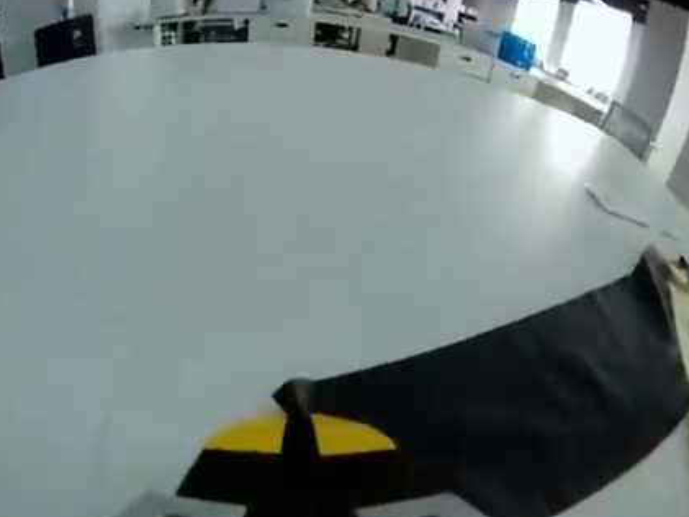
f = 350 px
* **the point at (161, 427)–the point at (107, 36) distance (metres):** 2.480
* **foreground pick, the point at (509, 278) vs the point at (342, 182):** point at (509, 278)
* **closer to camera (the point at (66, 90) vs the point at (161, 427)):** point at (161, 427)
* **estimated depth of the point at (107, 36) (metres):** 1.473
